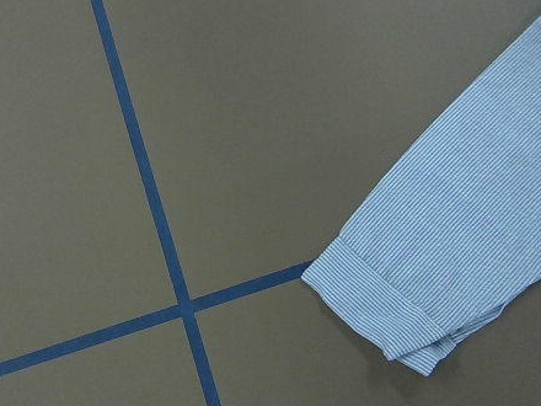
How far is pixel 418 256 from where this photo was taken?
0.444 metres

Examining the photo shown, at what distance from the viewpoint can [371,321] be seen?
43.4 centimetres

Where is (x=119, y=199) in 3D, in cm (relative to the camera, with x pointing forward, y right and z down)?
(46.0, -12.3, -0.3)

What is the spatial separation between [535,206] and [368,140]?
5.36 inches

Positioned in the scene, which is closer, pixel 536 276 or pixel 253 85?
pixel 536 276

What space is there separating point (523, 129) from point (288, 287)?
22.4cm

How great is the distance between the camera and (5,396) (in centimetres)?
43.3

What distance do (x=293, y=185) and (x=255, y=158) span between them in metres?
0.038

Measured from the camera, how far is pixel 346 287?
1.446ft

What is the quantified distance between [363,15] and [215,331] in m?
0.287

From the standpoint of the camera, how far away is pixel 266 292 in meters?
0.444

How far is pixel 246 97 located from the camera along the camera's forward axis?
474mm

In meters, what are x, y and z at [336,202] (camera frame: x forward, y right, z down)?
(0.456, 0.052, -0.001)

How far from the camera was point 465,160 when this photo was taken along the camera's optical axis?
45.7 centimetres

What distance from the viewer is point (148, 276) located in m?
0.448

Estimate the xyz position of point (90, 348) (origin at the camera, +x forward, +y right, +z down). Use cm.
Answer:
(43.9, -13.9, 11.3)

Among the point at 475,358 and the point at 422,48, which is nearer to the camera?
the point at 475,358

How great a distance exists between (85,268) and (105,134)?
0.367 ft

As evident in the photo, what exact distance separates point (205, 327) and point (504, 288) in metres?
0.226

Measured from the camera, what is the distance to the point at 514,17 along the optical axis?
48.1cm
